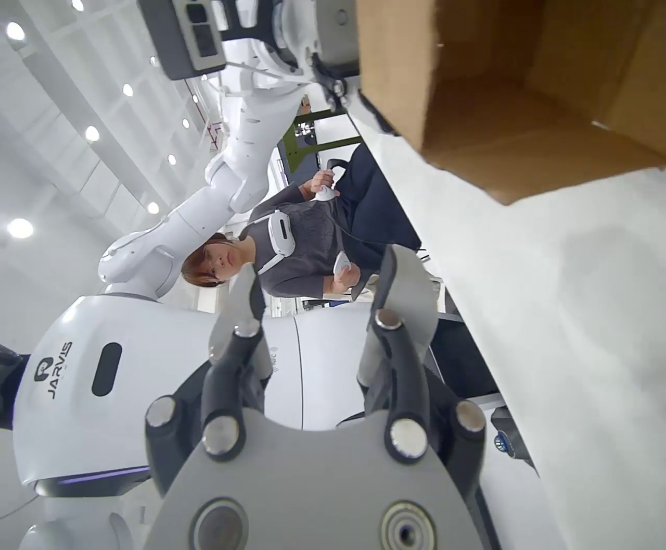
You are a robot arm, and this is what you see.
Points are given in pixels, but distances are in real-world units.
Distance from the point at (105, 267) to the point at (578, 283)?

0.654m

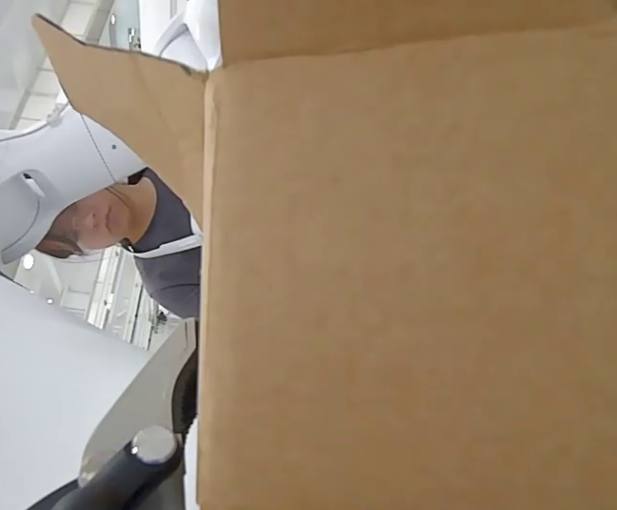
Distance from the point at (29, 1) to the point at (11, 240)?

6.972m

